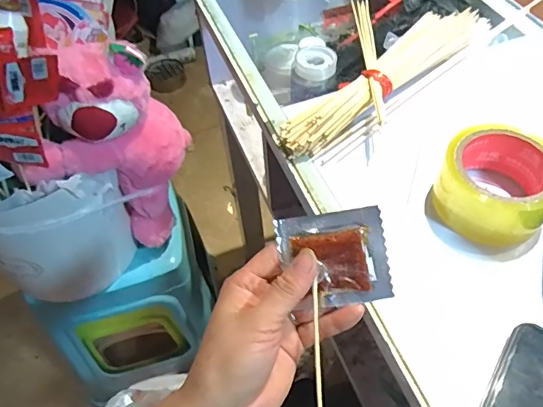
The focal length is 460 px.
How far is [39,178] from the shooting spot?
600 mm

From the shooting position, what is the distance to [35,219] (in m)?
0.60

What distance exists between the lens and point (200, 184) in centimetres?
161.3

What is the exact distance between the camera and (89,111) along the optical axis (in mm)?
561

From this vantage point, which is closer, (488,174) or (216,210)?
(488,174)

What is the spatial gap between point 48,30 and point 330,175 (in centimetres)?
38.5

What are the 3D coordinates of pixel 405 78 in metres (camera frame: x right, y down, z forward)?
(0.155, -0.144, 0.529)

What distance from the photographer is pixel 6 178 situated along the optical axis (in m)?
0.57

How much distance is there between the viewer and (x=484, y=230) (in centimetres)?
39.8

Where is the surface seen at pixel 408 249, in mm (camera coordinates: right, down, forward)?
(137, 46, 463)

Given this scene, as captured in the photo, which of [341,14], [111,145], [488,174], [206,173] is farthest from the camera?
[206,173]

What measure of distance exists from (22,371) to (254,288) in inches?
41.61

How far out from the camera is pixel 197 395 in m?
0.27

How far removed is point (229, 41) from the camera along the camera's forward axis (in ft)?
2.00

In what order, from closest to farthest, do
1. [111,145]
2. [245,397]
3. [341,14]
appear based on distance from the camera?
[245,397]
[111,145]
[341,14]

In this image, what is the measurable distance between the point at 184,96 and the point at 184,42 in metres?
0.21

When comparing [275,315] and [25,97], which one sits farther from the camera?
[25,97]

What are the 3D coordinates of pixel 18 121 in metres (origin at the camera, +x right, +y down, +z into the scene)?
(-0.300, -0.098, 0.558)

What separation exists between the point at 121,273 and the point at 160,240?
8.1cm

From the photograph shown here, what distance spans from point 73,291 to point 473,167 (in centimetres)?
61.3

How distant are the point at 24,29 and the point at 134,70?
125 millimetres

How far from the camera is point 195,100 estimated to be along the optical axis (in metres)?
1.73

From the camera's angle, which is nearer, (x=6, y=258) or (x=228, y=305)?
(x=228, y=305)
